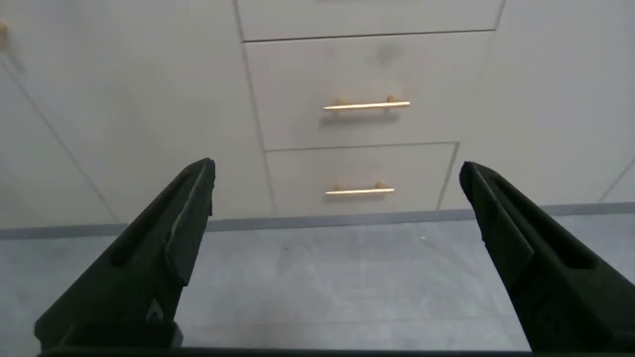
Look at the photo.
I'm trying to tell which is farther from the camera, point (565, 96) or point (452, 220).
point (452, 220)

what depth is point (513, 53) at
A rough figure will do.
580 mm

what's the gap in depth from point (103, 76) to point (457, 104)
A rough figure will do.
86 mm

